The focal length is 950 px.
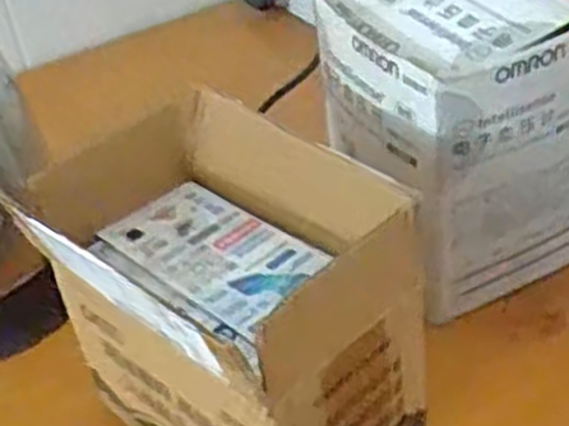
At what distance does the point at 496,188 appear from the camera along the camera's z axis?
54.5 centimetres

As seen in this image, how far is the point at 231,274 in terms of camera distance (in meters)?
0.48

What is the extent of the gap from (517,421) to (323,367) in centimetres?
15.8

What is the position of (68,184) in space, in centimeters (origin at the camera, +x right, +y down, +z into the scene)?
(-11.0, -1.5, 49.6)

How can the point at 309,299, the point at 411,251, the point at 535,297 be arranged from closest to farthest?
the point at 309,299
the point at 411,251
the point at 535,297

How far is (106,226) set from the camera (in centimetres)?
51.7

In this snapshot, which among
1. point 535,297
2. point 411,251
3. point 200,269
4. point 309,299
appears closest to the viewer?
point 309,299

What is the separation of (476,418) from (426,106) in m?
0.17

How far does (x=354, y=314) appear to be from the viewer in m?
0.41

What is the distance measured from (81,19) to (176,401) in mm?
624

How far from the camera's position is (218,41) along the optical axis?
0.97m

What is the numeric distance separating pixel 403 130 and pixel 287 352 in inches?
7.31

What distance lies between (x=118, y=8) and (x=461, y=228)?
0.59 meters

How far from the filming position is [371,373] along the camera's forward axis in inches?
17.35

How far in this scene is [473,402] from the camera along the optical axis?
1.719 feet

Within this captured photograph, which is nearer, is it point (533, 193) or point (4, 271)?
point (533, 193)

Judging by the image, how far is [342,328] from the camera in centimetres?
41.0

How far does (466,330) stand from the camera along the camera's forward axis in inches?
22.48

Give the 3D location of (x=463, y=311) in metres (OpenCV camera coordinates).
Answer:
(0.110, 0.061, 0.581)

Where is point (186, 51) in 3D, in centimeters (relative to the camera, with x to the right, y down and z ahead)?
(-9.7, -16.1, 96.4)

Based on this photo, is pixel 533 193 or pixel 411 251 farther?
pixel 533 193

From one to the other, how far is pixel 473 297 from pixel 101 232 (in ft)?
0.75

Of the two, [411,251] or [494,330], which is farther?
[494,330]
